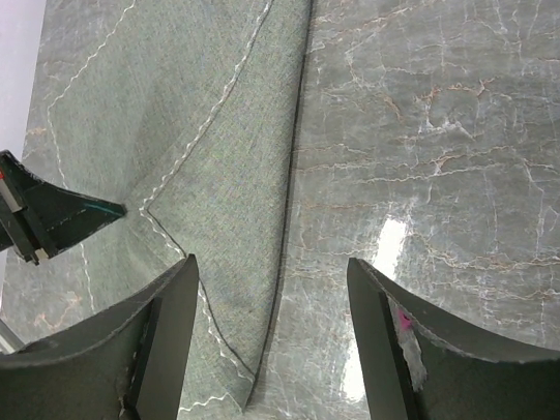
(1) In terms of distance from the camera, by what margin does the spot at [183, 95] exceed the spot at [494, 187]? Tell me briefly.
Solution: It's 17.0 cm farther away.
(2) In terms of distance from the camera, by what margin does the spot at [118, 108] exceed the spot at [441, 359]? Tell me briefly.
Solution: It's 42.3 cm farther away.
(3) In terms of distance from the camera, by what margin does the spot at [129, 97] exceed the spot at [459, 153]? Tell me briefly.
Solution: It's 21.2 cm farther away.
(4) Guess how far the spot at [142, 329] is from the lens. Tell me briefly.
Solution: I'd estimate 9.0 cm.
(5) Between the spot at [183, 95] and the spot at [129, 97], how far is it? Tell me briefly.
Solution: Best guess: 9.6 cm.
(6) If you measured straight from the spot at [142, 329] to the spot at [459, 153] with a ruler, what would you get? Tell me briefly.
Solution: Looks like 24.0 cm.
